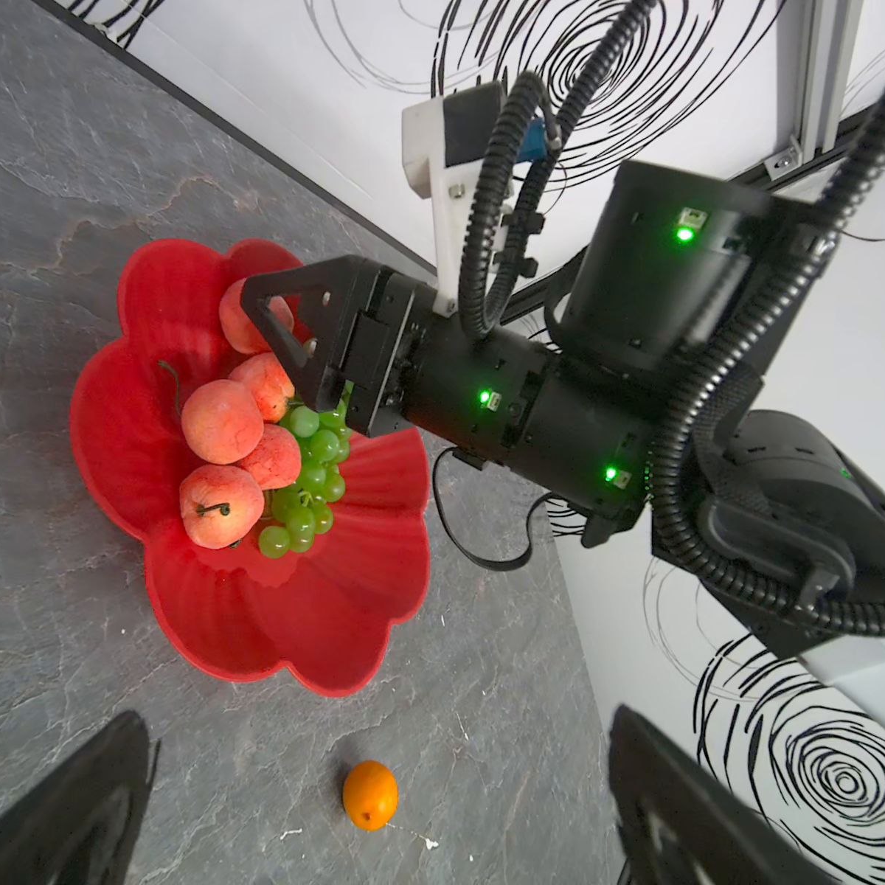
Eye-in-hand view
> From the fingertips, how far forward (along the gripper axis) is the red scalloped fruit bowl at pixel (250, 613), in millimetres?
138
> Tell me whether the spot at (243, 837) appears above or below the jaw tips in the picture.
below
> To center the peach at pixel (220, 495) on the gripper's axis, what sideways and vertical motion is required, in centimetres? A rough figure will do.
8 left; 5 down
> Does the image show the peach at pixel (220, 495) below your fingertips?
no
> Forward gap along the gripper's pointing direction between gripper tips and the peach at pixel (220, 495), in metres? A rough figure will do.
0.15
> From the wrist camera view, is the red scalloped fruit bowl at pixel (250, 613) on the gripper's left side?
yes
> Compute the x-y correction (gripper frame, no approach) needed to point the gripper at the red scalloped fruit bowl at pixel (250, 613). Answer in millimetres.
69 left; 107 down
